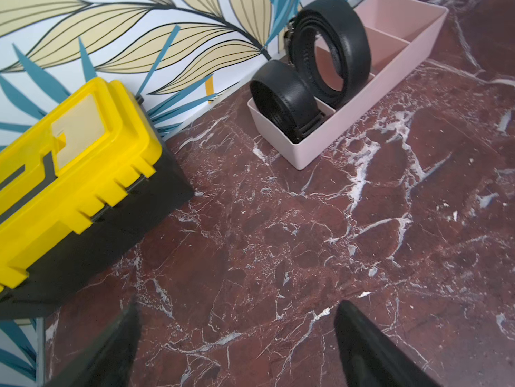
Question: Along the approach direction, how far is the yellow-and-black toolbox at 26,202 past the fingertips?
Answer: 6.6 in.

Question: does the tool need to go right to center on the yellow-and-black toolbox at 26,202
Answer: No.

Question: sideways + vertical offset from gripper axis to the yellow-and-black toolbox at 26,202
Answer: Left by 9.7 in and down by 2.3 in.

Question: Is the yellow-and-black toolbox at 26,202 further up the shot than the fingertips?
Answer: Yes.

